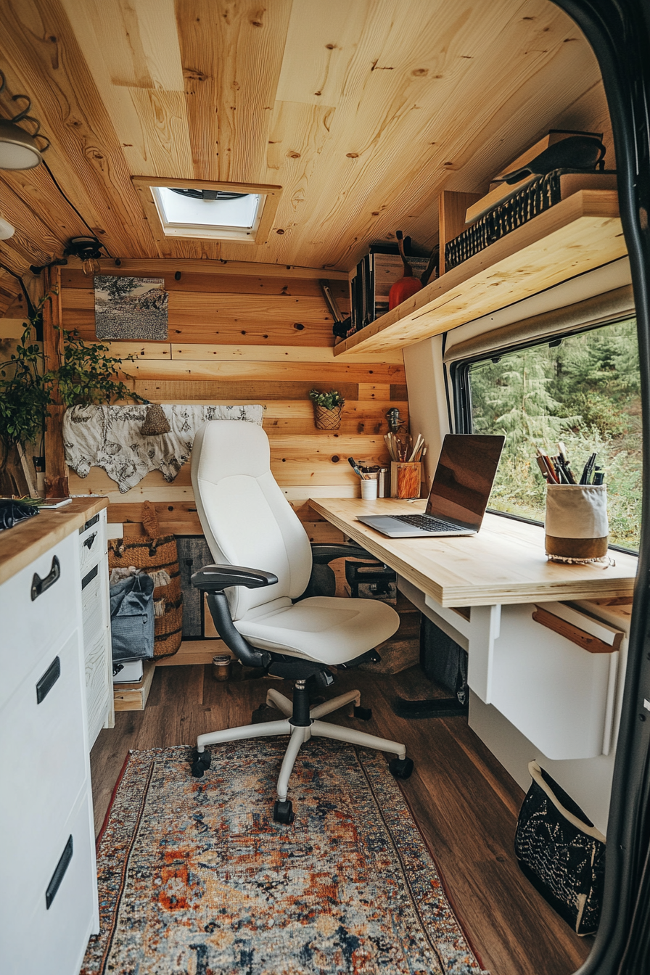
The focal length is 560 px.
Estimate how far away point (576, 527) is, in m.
1.428
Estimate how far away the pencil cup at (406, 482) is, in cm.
290.6
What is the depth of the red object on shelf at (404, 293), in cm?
232.6
